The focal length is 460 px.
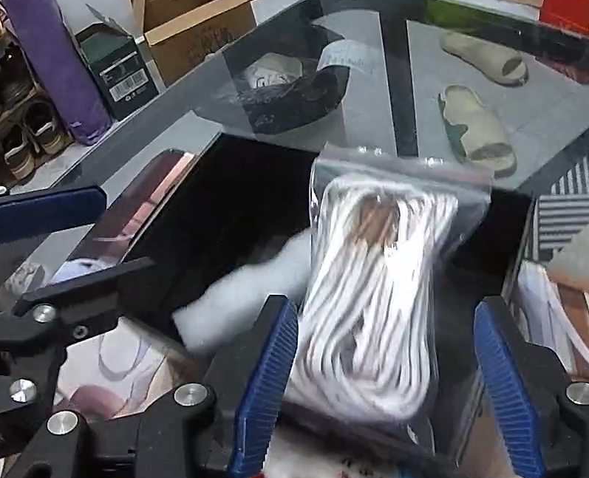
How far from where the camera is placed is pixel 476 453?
0.18 m

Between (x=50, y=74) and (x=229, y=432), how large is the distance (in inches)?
52.12

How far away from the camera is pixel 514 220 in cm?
18.6

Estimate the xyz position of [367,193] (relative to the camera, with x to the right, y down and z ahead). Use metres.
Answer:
(0.028, -0.017, 0.172)

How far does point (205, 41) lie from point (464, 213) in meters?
1.23

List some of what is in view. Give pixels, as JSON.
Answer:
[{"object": "clear zip bag", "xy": [386, 277]}]

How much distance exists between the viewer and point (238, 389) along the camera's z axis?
0.08 metres

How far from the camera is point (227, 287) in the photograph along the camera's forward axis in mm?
228

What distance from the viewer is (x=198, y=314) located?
8.88 inches

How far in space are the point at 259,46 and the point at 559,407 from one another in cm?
51.2

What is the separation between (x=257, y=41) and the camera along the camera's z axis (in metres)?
0.50

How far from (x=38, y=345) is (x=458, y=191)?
0.16 metres

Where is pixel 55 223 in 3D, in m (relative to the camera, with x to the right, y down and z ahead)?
(-0.103, -0.004, 0.175)

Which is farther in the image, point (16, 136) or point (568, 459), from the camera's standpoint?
point (16, 136)

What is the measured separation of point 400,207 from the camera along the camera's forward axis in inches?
6.66

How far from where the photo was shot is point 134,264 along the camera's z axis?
150mm

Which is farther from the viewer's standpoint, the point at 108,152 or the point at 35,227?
the point at 108,152

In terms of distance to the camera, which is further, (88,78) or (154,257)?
(88,78)
